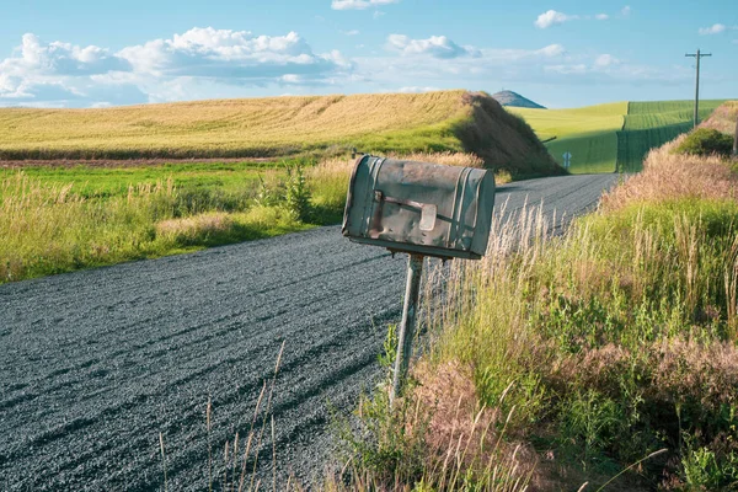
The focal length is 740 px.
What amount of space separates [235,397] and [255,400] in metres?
0.15

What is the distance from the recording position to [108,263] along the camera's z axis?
11070 mm

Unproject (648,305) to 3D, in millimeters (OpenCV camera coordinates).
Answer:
(2822, 602, 7469)

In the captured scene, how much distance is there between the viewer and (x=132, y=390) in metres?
5.57

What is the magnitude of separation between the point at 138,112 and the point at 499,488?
208 ft

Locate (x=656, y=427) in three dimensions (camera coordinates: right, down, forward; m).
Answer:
(2.09, 1.32, 5.39)

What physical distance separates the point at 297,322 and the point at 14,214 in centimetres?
643

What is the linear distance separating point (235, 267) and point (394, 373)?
262 inches

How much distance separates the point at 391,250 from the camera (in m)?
4.18

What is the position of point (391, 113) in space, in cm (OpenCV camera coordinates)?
(172, -997, 5588)

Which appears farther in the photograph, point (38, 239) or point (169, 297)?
point (38, 239)

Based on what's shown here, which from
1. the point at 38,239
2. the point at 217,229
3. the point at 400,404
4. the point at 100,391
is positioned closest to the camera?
the point at 400,404

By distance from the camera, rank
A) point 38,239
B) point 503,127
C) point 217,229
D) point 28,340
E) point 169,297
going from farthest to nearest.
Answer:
point 503,127, point 217,229, point 38,239, point 169,297, point 28,340

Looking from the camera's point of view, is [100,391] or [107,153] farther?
[107,153]

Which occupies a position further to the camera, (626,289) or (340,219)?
(340,219)

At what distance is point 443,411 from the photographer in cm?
462

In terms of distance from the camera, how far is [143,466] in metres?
4.35

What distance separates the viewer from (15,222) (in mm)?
11344

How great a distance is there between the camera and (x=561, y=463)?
4.51 m

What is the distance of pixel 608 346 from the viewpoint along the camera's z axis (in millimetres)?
5703

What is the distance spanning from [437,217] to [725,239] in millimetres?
6958

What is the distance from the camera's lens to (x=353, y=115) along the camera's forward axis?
188 ft

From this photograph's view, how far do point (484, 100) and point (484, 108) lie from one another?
2.58 m
